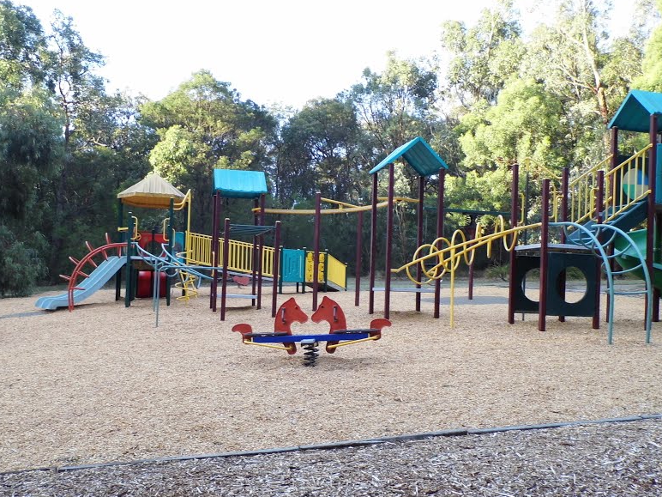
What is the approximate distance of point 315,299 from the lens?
11333 millimetres

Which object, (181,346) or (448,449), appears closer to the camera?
(448,449)

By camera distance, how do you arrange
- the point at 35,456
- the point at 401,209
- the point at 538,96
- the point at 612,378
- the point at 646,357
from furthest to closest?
the point at 401,209 > the point at 538,96 > the point at 646,357 > the point at 612,378 > the point at 35,456

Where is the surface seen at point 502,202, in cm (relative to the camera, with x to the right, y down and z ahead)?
(650, -173, 2385)

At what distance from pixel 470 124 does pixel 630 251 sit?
16890 millimetres

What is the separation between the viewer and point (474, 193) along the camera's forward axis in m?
24.5

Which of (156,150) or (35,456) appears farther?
(156,150)

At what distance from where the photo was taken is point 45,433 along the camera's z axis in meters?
3.58

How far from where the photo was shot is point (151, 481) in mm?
2775

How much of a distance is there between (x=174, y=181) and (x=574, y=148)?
14.9 meters

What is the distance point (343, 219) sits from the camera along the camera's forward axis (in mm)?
30328

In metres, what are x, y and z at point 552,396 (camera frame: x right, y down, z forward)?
(1.64, 1.10, 4.62)

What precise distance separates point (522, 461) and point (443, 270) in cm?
654

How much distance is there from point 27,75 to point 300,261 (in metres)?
15.6

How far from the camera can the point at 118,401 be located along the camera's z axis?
443 centimetres

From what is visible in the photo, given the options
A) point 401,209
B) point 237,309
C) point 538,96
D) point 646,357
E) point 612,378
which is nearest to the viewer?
point 612,378

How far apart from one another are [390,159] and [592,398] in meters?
5.86

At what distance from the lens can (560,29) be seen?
22.6 meters

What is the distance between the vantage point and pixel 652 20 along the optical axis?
72.5 ft

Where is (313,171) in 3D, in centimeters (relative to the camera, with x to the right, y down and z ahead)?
(-98, -418, 3382)

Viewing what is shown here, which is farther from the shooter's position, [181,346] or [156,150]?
[156,150]

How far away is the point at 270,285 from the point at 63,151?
7164mm

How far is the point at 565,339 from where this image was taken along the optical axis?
7.76 m
